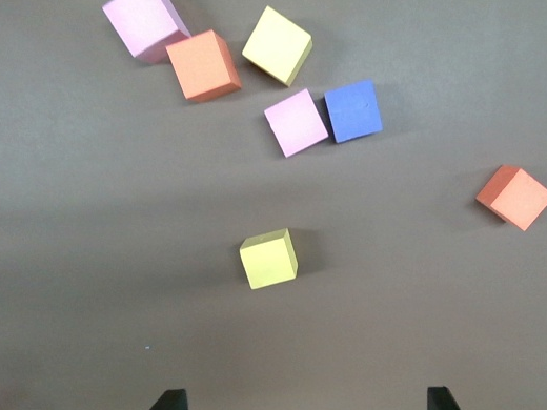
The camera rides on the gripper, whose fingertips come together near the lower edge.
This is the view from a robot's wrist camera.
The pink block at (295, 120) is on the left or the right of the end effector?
left
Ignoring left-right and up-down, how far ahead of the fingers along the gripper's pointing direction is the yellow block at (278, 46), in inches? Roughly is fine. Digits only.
13
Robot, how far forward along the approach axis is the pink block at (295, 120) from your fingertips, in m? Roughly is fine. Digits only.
0.35
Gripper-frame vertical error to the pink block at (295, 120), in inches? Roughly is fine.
up by 7
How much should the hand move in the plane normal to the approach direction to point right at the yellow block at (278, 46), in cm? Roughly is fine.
left by 5, up by 25
